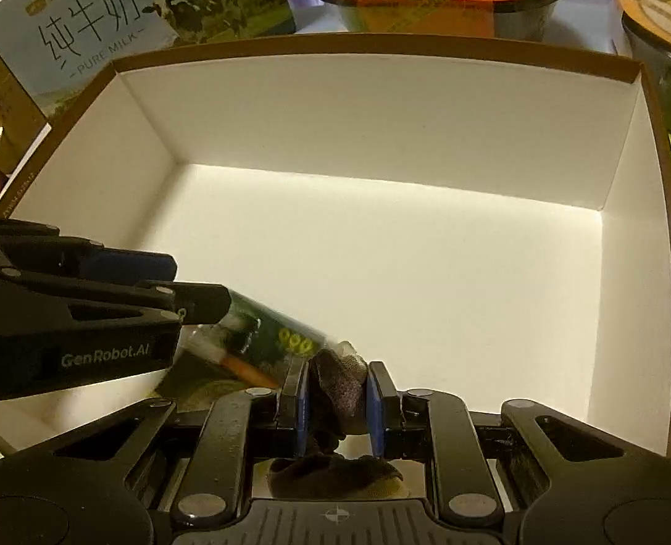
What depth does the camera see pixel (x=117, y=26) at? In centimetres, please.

Somewhere near 36.5 cm.

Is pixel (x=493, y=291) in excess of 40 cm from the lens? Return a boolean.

false

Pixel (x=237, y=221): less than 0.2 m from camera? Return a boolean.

false

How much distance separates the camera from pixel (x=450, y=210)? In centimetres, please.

It's roughly 27.8 cm from the lens.

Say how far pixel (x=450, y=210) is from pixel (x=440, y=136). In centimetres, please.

Roughly 4.8 cm.

